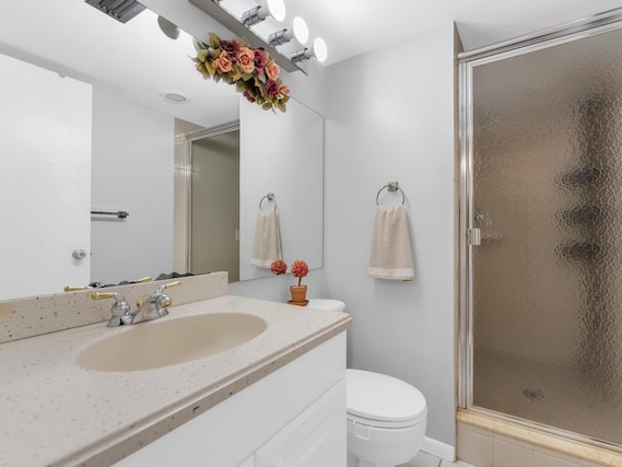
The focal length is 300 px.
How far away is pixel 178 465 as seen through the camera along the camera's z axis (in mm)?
446

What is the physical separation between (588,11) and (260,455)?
2.13 meters

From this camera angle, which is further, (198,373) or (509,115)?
(509,115)

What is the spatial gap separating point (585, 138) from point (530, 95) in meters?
0.32

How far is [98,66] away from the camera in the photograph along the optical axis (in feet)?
2.90

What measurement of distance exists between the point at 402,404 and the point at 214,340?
0.76 m

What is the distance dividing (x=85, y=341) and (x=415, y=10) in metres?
1.78

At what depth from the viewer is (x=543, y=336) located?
1367 millimetres

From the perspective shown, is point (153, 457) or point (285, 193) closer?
point (153, 457)

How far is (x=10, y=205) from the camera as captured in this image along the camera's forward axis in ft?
2.42

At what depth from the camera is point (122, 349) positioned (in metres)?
0.77

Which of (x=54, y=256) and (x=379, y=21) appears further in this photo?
(x=379, y=21)

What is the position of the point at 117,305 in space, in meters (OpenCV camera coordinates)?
(-0.51, 0.19, 0.83)

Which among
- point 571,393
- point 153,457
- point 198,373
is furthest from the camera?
point 571,393

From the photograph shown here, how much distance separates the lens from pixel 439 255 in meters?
1.49

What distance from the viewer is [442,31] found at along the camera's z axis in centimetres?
148

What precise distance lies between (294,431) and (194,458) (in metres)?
0.26

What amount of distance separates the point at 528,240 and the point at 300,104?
1.37m

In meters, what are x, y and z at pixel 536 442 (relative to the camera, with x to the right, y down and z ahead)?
(1.01, 0.93, 1.29)

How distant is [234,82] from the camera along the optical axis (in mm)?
1227

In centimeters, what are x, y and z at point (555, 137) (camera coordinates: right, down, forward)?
(114, -45, 134)

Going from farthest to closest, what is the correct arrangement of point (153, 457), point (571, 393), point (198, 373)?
1. point (571, 393)
2. point (198, 373)
3. point (153, 457)

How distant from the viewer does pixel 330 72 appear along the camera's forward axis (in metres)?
1.87
